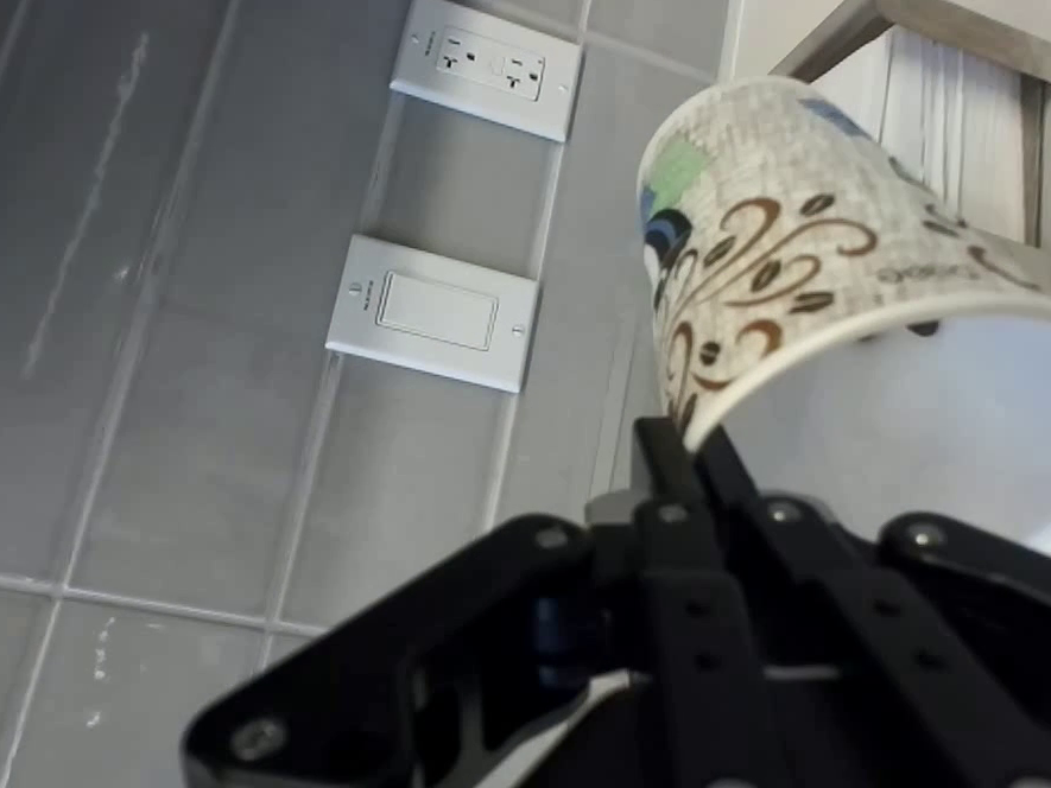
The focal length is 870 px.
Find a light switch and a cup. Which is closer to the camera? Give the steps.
Light switch: pixel (438, 311), depth ≈ 51.7 cm
Cup: pixel (913, 388), depth ≈ 19.0 cm
Depths: 19.0 < 51.7
Closer to the camera: cup
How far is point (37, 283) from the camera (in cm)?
47.7
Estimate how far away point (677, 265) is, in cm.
18.2
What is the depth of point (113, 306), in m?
0.48
